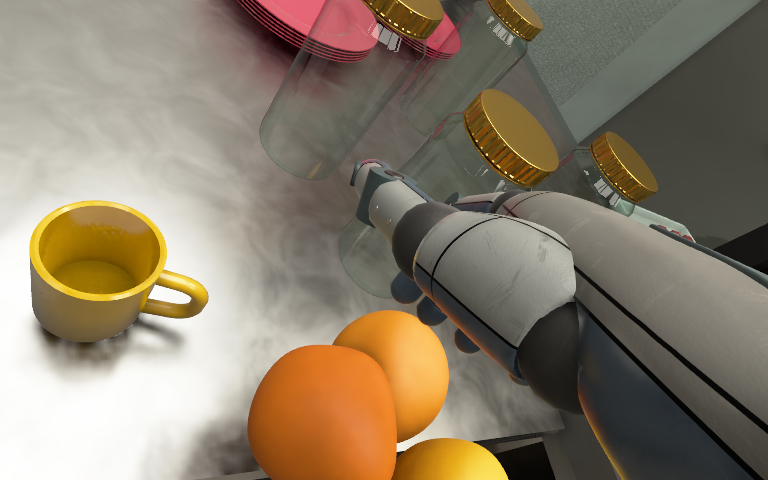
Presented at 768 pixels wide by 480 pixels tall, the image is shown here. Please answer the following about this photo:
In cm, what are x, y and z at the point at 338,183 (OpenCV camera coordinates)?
(-5.5, -6.9, 53.0)

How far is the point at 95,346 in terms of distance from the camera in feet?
0.983

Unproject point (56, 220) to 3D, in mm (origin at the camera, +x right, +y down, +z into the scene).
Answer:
(-196, -12, 260)

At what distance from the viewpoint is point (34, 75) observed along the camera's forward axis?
0.380m

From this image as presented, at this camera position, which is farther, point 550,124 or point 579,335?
point 550,124

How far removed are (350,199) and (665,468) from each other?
0.485m

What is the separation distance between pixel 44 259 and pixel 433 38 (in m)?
0.824

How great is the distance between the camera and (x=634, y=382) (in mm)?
60

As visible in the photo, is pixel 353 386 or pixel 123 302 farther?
pixel 123 302

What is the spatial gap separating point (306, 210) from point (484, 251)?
1.317ft

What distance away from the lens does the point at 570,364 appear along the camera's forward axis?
0.245 ft

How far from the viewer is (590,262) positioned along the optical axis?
0.080m

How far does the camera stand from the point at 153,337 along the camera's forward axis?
32.3 cm

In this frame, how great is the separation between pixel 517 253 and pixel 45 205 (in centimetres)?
37.3

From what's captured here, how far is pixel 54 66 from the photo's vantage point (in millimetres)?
395

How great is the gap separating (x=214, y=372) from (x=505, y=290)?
1.010ft

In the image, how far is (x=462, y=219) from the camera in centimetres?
10.3

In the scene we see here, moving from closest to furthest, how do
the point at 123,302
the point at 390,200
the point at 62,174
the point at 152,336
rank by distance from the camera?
the point at 390,200 < the point at 123,302 < the point at 152,336 < the point at 62,174

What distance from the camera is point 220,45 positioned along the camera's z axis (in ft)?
1.775

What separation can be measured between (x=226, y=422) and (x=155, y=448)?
4.8cm

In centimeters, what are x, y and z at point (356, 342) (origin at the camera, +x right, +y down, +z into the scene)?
(-1.8, 6.7, 28.3)

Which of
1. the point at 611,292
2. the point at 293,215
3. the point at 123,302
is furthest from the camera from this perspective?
the point at 293,215

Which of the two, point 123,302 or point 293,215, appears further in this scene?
point 293,215
